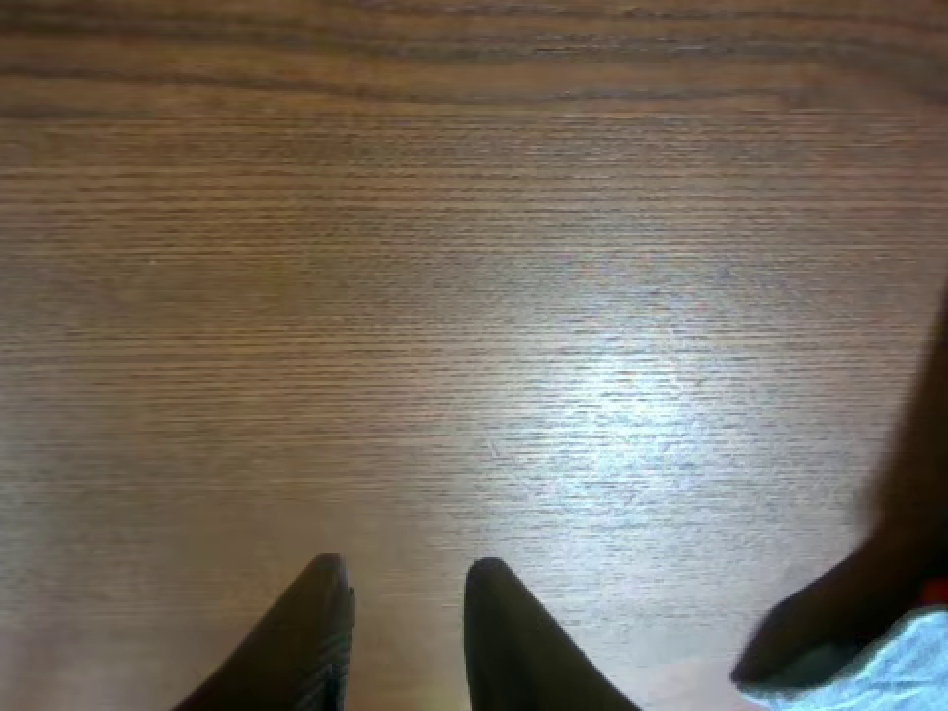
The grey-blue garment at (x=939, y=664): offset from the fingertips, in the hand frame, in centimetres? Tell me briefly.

19.9 cm right, 13.3 cm down and 9.7 cm forward.

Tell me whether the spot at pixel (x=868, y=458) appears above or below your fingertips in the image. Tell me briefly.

In the image, the spot at pixel (x=868, y=458) is above the fingertips.

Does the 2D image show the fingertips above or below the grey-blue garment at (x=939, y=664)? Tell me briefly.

The fingertips appear above the grey-blue garment at (x=939, y=664) in the 2D image.

